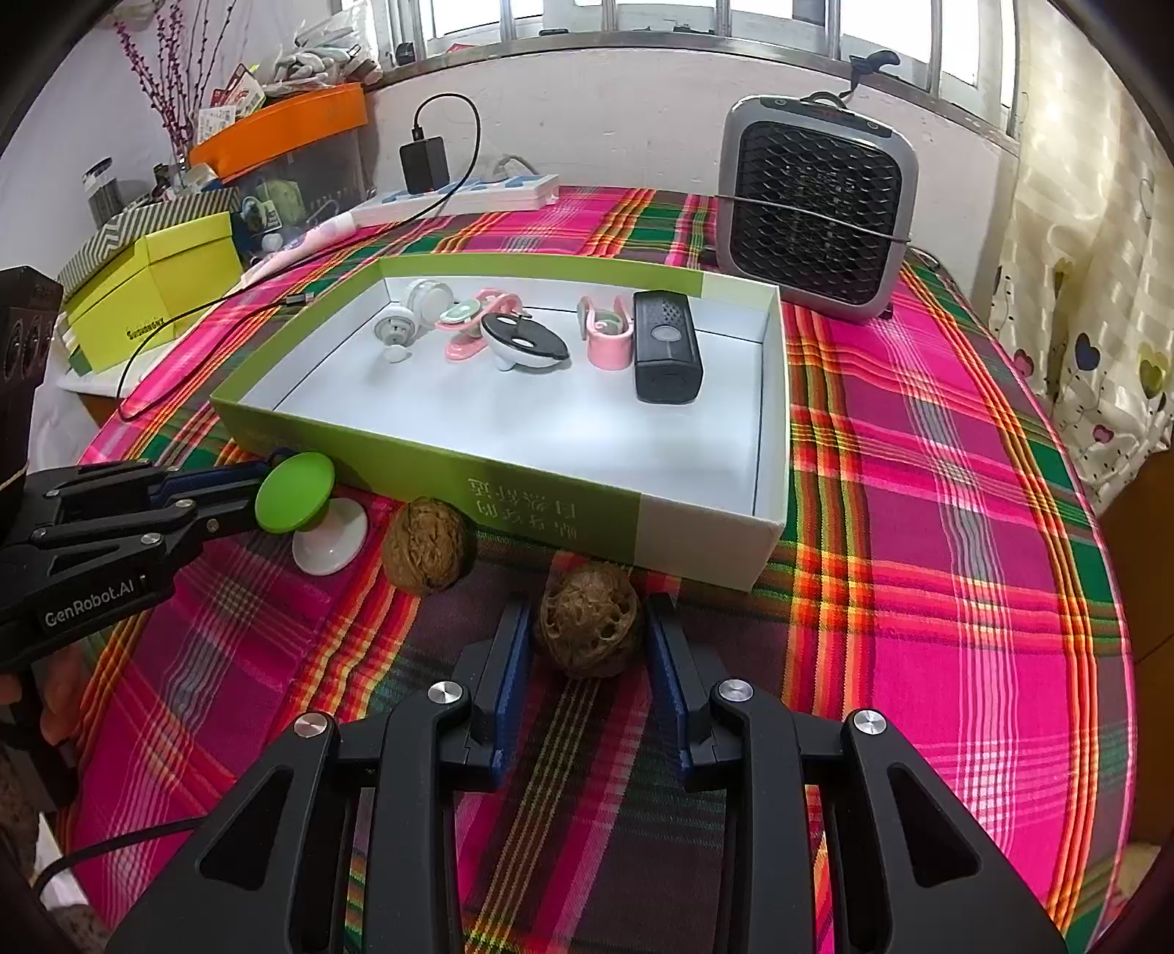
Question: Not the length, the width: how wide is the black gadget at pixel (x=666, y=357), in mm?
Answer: 26 mm

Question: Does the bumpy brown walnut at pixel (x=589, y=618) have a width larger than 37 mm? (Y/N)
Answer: N.

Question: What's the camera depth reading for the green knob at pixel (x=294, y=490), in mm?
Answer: Approximately 127 mm.

